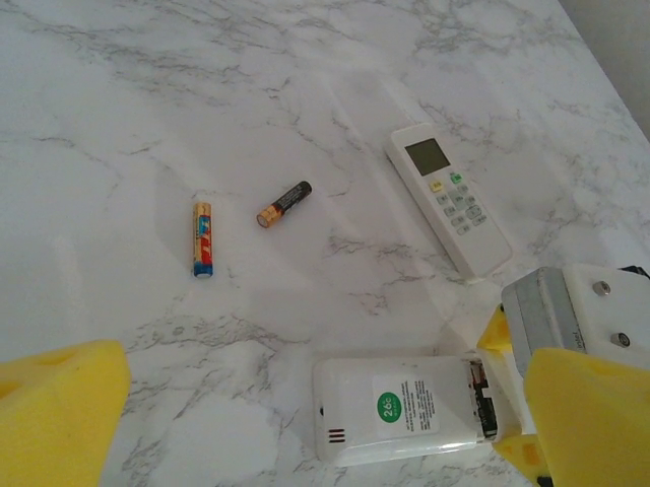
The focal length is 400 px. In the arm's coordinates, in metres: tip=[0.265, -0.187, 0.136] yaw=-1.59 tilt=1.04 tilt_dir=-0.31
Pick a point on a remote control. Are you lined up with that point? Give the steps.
Remote control: pixel (402, 411)
Going straight down, the gripper lands at: (219, 400)
Offset right in the image ≈ 0.097 m
Offset up in the image ≈ -0.003 m
Image right, in the arm's axes = (cos(yaw), sin(yaw)) = (cos(-1.59), sin(-1.59)) = (-0.019, -1.000)
Image up, in the arm's axes = (-sin(yaw), cos(yaw)) = (1.000, -0.019)
Move = offset right × image right + offset up × image up = 0.097 × (-0.019, -1.000) + (-0.003) × (1.000, -0.019) = (-0.005, -0.097) m
Goal = tip + move = (0.265, -0.187) + (-0.005, -0.097) = (0.260, -0.284) m
Length of the move = √((-0.005)² + (-0.097)²) = 0.097 m
Lined up (within 0.02 m)? 0.097 ≥ 0.02, so no
